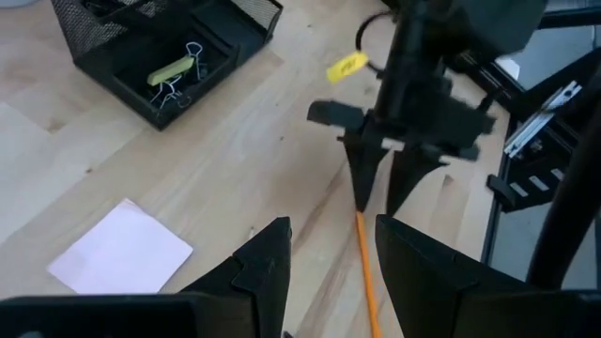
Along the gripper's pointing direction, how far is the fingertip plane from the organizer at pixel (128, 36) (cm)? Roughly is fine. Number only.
18
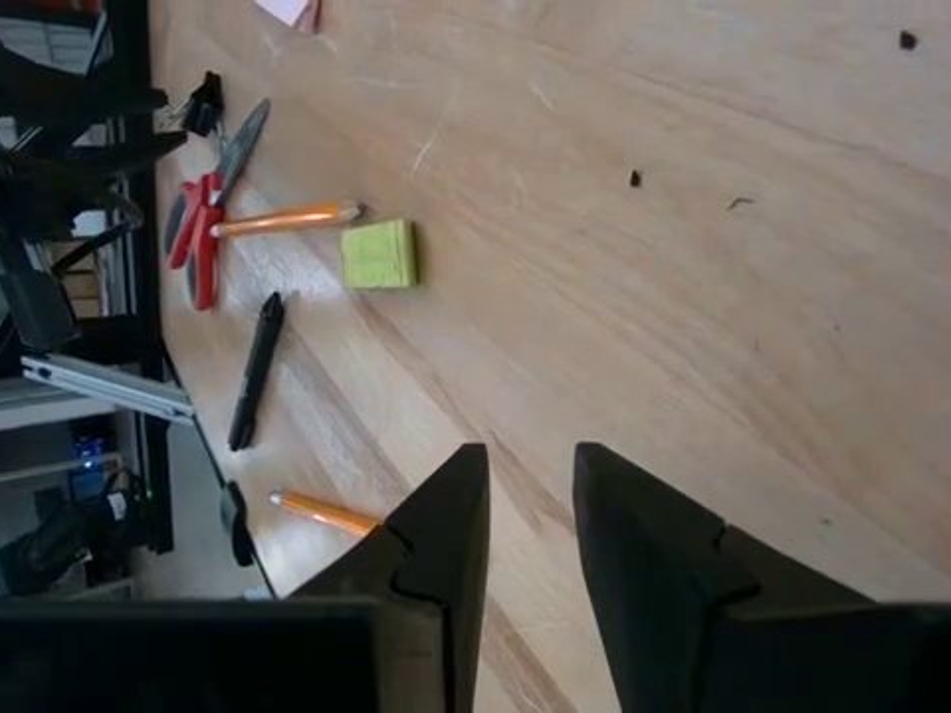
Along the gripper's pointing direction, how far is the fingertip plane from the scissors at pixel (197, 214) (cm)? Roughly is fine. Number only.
28
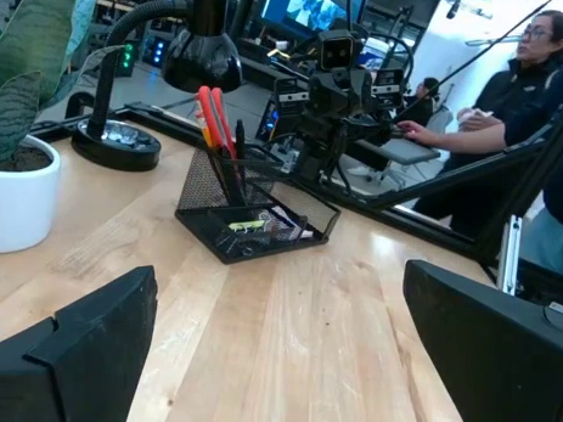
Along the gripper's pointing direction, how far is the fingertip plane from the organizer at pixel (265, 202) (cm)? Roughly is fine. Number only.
39
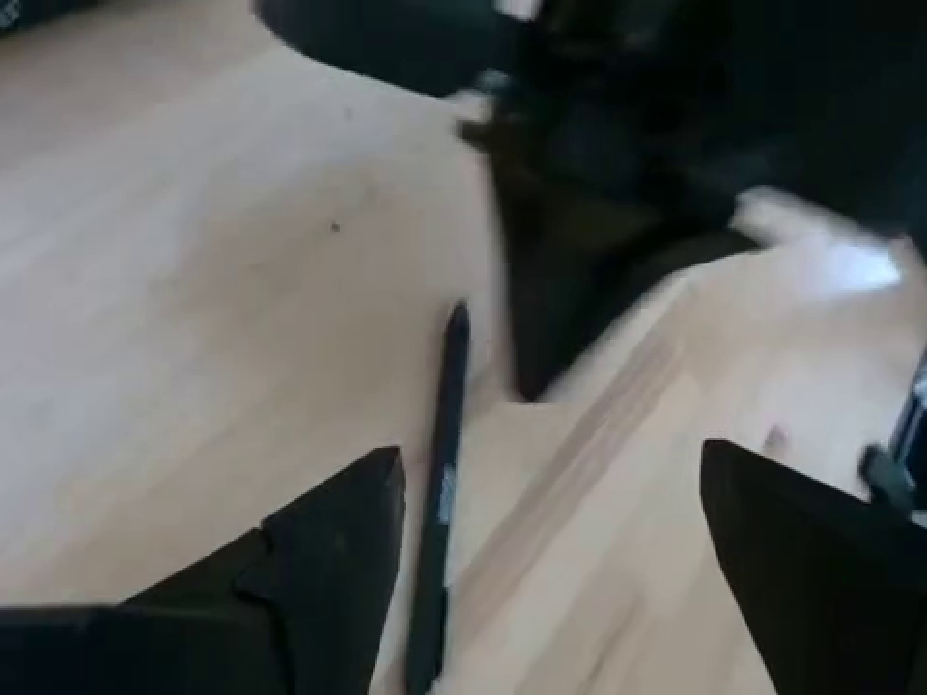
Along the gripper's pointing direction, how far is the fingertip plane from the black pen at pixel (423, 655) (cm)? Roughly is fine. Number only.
7
